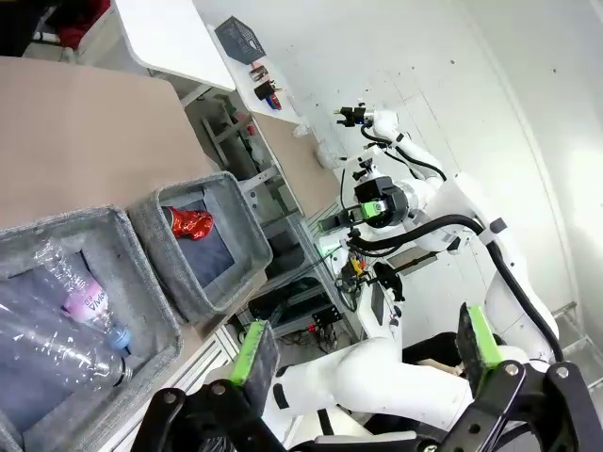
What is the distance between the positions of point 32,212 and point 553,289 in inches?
142.51

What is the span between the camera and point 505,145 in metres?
2.47

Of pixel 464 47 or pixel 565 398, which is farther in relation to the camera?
pixel 464 47

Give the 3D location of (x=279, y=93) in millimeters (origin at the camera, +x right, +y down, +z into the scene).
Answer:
(-139, -860, 2022)

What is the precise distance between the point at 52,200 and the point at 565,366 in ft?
1.89

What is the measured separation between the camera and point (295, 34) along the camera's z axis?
269.6 centimetres

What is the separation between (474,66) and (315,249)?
2149 mm

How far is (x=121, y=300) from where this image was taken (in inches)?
16.72

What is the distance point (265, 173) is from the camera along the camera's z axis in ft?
5.68

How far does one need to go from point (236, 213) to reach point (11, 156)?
478mm

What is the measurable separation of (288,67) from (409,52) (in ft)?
3.50

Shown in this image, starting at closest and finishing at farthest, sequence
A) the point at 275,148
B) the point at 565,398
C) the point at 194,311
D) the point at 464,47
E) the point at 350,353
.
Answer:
the point at 565,398, the point at 194,311, the point at 350,353, the point at 275,148, the point at 464,47

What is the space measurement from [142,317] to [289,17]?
9.866ft

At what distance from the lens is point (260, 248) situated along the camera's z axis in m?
0.75

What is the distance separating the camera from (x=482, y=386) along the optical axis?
8.3cm

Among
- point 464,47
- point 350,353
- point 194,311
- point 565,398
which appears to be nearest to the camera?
point 565,398

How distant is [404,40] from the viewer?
250.0 cm

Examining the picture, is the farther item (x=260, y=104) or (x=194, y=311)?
(x=260, y=104)

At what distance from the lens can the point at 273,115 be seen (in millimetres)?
1809

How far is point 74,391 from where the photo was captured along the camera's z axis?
32.5cm

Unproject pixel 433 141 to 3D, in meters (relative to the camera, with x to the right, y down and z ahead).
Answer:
(1.107, -0.748, 2.652)

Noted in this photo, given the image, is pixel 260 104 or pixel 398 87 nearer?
pixel 260 104

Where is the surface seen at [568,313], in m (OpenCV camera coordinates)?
(2.610, 0.802, 2.545)
